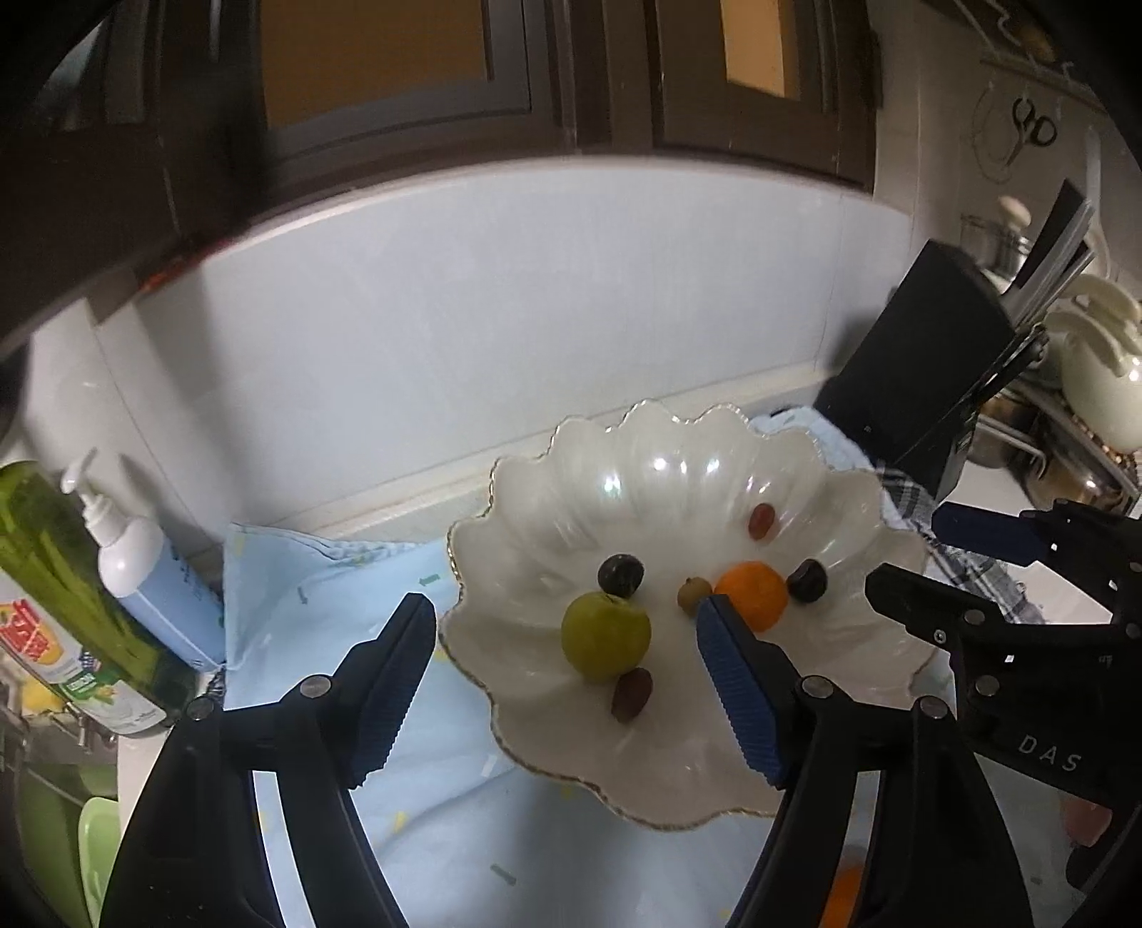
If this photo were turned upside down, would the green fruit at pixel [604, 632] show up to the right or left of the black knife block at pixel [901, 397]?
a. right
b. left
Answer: a
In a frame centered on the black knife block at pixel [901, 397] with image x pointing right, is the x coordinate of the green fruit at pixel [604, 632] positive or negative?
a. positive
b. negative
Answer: b
